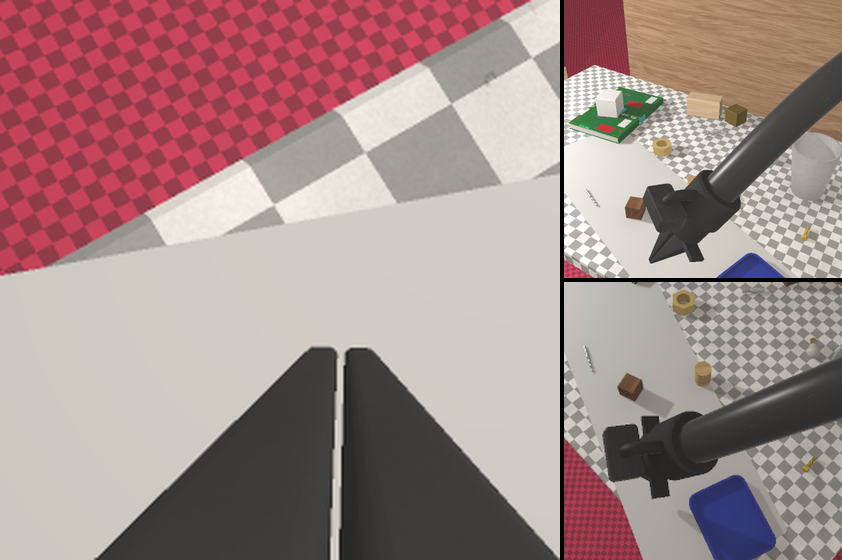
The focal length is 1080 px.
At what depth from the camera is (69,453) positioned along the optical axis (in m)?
0.157

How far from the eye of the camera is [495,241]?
0.570 feet

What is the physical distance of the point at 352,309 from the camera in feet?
0.550

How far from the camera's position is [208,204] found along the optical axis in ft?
0.549
